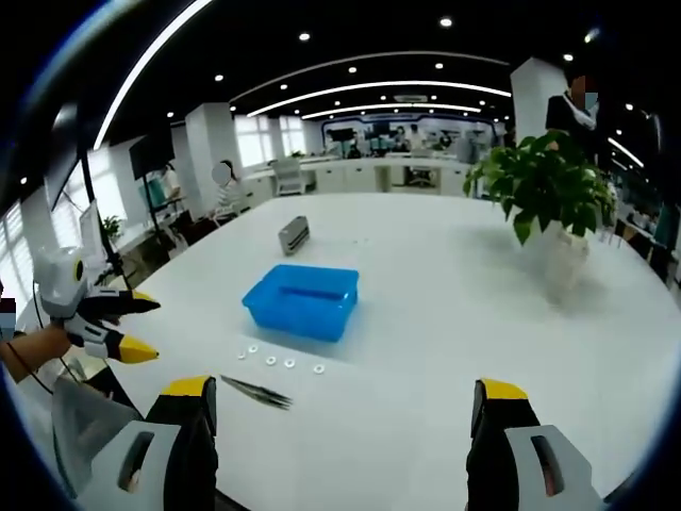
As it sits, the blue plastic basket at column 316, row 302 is 6 cm tall.
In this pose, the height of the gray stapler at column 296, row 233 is 7 cm.
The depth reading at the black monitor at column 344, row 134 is 487 cm.
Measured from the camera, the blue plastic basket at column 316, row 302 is 40 cm away.
